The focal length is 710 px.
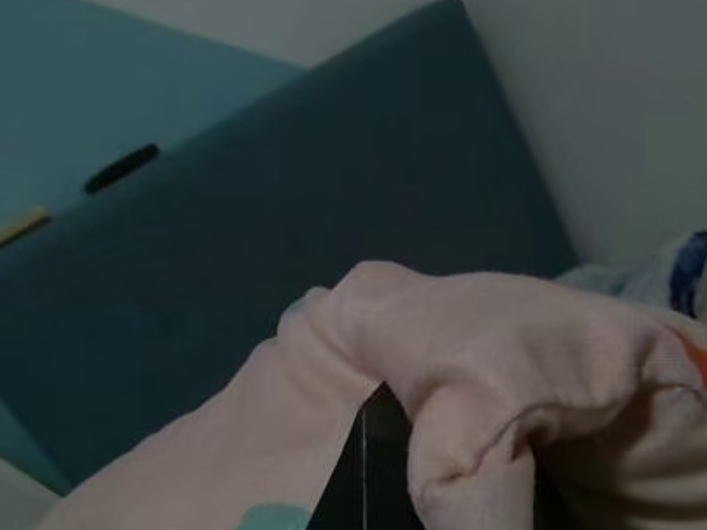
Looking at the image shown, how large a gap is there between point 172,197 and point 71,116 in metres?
0.18

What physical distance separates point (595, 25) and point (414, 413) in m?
0.99

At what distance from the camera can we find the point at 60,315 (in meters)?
0.89

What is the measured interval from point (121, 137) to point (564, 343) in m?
0.99

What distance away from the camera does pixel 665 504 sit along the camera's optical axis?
0.09 m

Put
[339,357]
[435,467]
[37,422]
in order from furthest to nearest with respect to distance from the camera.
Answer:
1. [37,422]
2. [339,357]
3. [435,467]

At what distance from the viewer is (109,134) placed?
0.99 m

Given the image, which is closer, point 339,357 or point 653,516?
point 653,516

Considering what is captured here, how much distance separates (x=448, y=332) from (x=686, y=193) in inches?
40.41

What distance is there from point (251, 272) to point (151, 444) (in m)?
0.81

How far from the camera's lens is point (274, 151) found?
39.15 inches

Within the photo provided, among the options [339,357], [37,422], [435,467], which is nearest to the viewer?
[435,467]

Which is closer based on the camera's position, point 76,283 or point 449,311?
point 449,311

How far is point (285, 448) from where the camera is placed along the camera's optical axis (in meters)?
0.13

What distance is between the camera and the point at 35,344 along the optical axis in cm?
88.2

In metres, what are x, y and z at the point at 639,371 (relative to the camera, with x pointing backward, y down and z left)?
(-0.086, 0.013, -0.035)

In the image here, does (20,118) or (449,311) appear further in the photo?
(20,118)

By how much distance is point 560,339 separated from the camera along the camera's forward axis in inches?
3.35

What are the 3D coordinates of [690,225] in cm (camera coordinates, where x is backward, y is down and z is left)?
(-102.5, -5.7, -49.0)

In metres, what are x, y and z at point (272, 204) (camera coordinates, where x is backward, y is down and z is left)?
(-0.995, -0.083, 0.112)

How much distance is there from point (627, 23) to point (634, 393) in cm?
95.4

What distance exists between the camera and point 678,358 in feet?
0.29

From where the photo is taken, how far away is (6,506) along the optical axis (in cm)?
87.9
